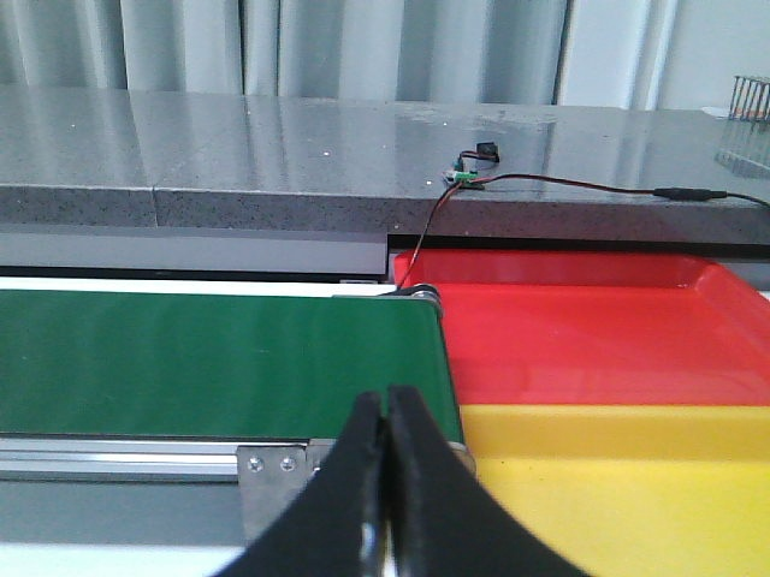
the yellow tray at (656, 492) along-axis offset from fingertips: 7.4 in.
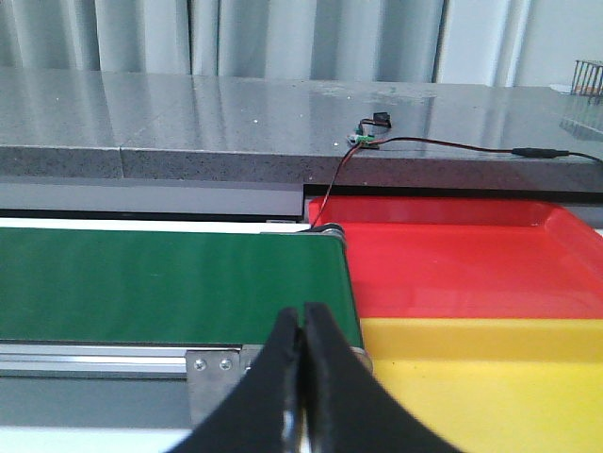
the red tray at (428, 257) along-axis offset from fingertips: 15.1 in.
